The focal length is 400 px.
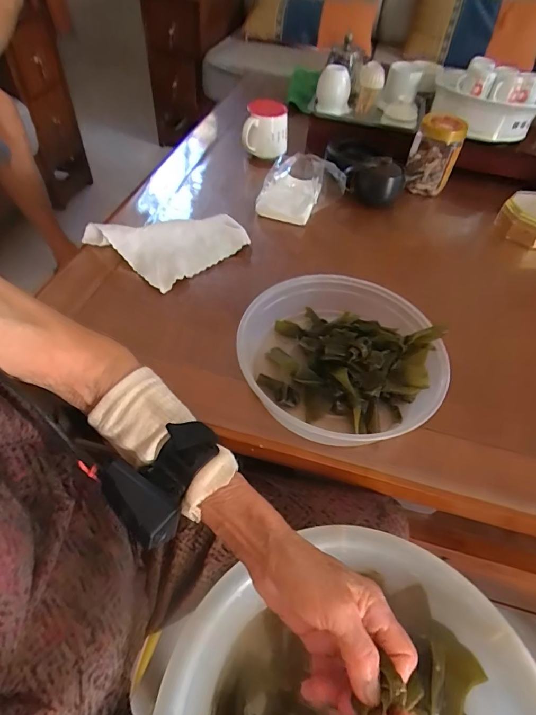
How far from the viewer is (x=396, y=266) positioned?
0.981 metres

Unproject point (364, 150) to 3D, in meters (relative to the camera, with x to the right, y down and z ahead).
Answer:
(0.205, -0.439, 0.850)

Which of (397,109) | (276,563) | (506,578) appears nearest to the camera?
(276,563)

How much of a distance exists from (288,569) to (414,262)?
0.860 m

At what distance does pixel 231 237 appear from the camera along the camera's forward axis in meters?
0.645

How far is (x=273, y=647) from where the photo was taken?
1.396 ft

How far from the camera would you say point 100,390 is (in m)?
0.332

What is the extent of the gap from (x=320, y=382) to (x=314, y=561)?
0.744 feet

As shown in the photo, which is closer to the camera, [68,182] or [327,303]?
[327,303]

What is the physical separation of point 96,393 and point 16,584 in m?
0.141

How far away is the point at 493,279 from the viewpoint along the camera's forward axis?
864 millimetres

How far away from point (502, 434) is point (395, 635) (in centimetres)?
35.9

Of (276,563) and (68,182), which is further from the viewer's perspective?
(68,182)

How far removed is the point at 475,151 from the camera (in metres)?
0.840

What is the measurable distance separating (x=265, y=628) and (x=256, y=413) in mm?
232

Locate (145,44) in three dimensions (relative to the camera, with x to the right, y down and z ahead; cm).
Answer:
(-49.0, -125.6, 160.5)

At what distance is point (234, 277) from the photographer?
62.0cm

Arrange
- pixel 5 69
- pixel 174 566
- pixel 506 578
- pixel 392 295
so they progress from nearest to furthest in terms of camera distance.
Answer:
pixel 174 566 < pixel 392 295 < pixel 506 578 < pixel 5 69

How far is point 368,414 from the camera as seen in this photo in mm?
478

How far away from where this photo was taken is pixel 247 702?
40.0 centimetres

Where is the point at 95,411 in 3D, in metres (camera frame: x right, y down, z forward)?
(-0.144, 0.045, 0.334)

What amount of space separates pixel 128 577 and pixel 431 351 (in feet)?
1.334

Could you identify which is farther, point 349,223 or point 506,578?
point 349,223
